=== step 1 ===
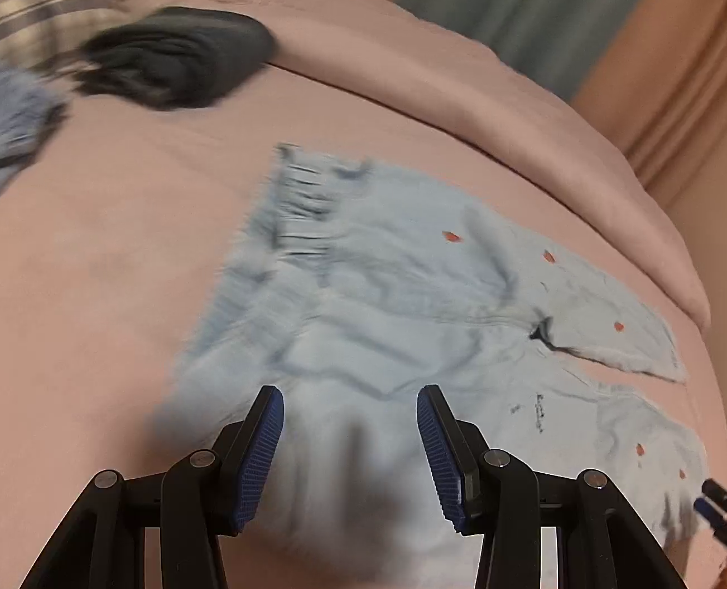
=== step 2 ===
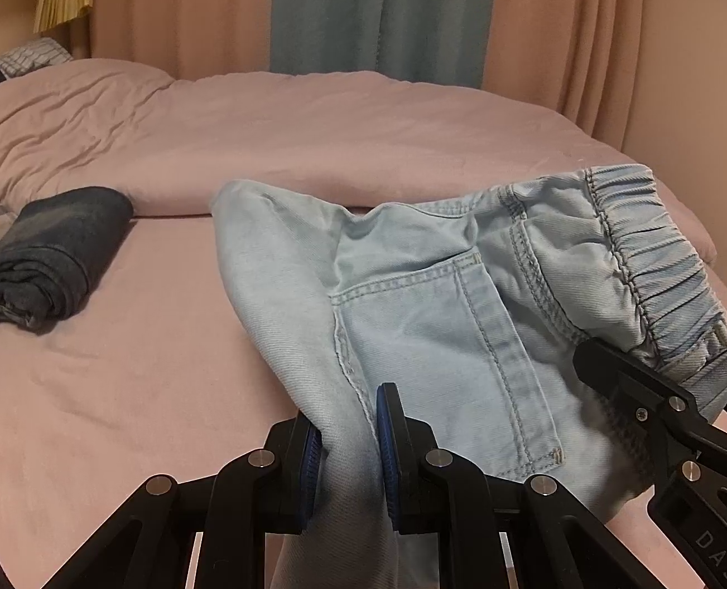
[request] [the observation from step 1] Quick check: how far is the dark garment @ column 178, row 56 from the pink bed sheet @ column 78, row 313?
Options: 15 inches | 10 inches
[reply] 10 inches
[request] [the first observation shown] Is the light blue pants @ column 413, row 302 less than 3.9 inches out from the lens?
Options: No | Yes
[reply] No
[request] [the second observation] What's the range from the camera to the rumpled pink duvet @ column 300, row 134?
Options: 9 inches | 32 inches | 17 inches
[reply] 17 inches
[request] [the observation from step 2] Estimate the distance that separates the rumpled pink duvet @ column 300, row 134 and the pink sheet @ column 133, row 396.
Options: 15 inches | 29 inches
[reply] 15 inches
